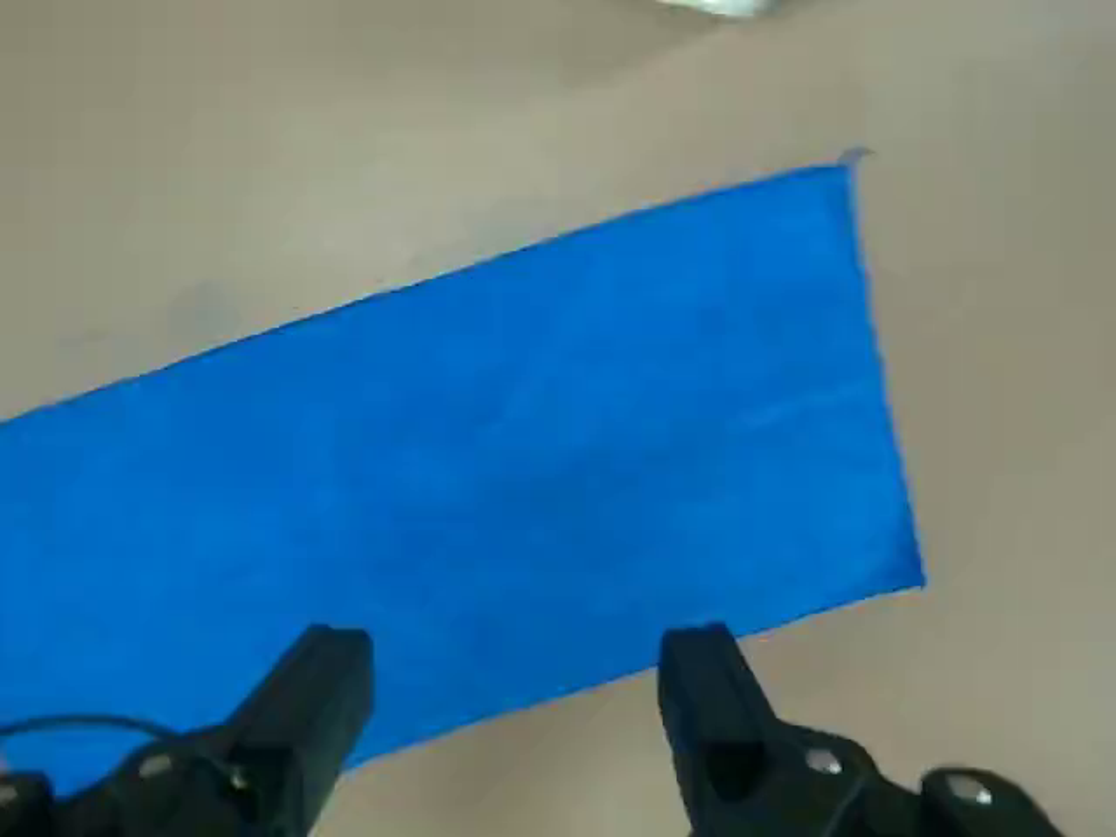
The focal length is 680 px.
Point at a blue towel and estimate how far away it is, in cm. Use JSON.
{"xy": [611, 435], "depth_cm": 50.3}
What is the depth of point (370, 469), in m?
0.496
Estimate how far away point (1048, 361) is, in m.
0.524
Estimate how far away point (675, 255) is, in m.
0.481
